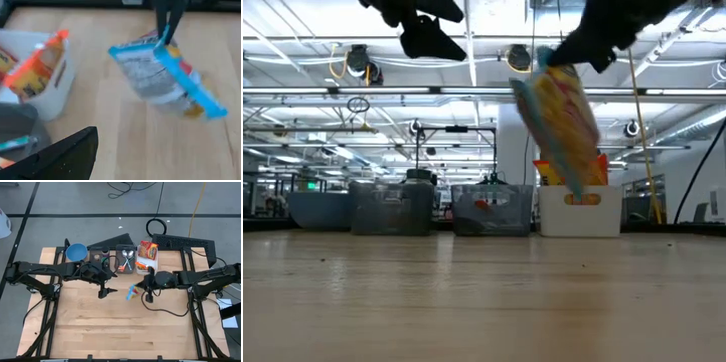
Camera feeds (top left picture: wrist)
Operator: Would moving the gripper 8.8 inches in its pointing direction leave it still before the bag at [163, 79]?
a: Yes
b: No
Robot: b
